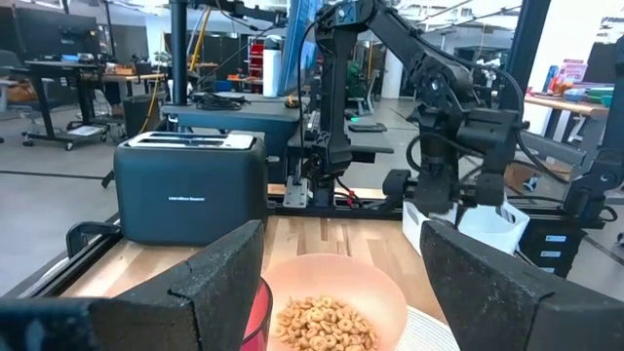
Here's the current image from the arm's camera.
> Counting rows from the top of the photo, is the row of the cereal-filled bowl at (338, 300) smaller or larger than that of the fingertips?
Larger
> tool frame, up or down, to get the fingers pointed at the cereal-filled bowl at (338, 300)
Down
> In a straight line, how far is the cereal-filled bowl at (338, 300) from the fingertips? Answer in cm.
34.4cm
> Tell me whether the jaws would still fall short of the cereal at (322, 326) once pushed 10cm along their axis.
Yes
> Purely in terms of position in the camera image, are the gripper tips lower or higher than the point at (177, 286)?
Higher
